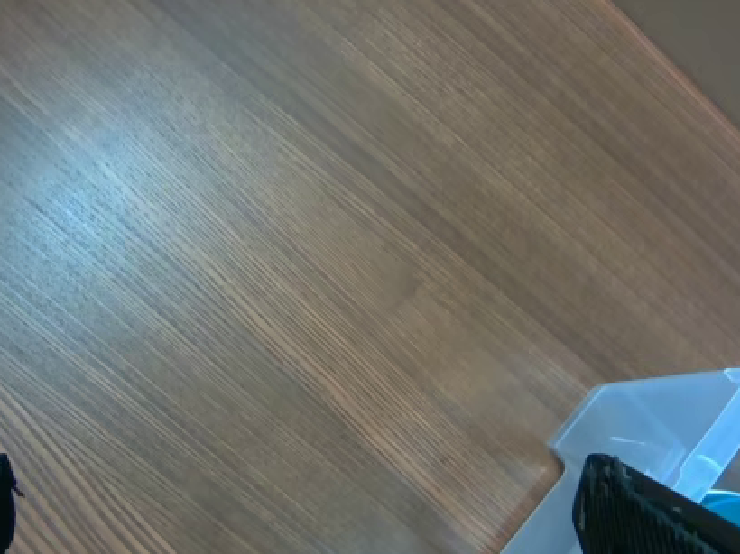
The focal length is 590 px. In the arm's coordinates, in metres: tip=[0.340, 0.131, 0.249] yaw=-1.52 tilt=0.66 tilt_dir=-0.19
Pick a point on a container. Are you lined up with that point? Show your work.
Container: pixel (688, 433)
Spot straight below the gripper: (215, 410)
Error right in the picture: about 0.220 m
Error up in the picture: about -0.007 m
Picture right, in the arm's axes = (cos(yaw), sin(yaw)) = (cos(-1.52), sin(-1.52)) = (0.051, -0.999)
Picture up, in the arm's axes = (-sin(yaw), cos(yaw)) = (0.999, 0.051)
Move = error right * picture right + error up * picture up = 0.220 * (0.051, -0.999) + (-0.007) * (0.999, 0.051) = (0.004, -0.220) m
Target = tip + move = (0.340, 0.131) + (0.004, -0.220) = (0.344, -0.089) m
Distance to move = sqrt(0.004^2 + (-0.220)^2) = 0.220 m
Lined up (within 0.02 m)? 0.220 >= 0.02, so no
